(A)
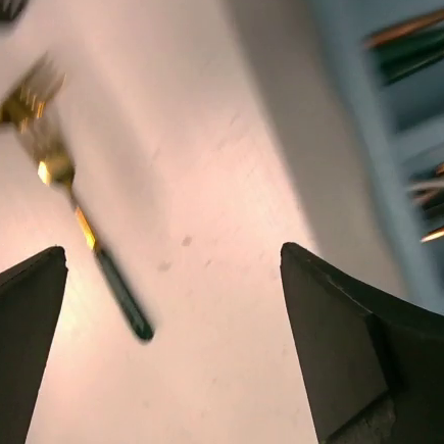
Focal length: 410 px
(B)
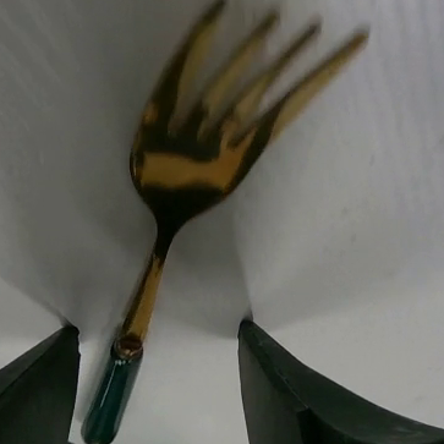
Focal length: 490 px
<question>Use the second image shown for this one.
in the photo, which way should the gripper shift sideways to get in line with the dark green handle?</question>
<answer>Left</answer>
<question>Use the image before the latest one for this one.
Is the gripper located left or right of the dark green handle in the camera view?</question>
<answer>Right</answer>
